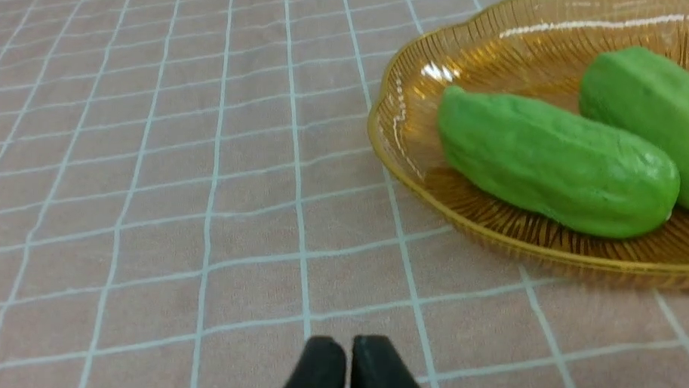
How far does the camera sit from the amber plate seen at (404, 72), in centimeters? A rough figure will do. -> 38 cm
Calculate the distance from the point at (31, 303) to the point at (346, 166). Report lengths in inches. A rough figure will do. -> 7 in
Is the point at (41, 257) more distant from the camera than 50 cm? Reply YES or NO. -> NO
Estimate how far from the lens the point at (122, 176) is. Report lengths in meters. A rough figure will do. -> 0.40 m
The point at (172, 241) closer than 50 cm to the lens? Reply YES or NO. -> YES
